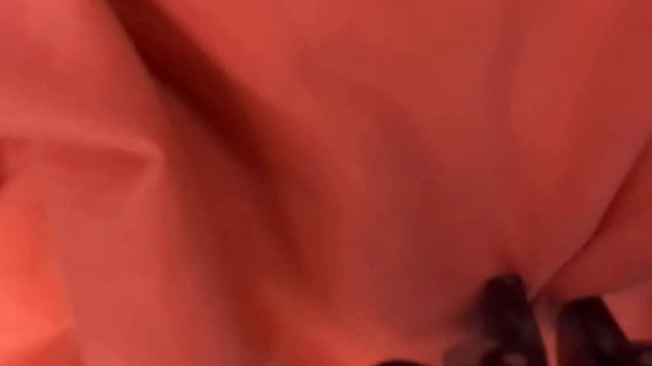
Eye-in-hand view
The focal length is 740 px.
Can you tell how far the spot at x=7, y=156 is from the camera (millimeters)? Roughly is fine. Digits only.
161
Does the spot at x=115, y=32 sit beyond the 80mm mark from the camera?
Yes.
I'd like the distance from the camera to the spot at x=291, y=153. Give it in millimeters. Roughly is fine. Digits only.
151
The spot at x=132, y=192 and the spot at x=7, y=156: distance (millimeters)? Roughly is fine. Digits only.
42
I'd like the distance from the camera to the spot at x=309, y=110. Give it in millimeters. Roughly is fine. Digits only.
147
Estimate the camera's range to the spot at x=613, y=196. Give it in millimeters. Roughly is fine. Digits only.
150
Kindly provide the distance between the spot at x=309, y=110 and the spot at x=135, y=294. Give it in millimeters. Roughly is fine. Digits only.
48
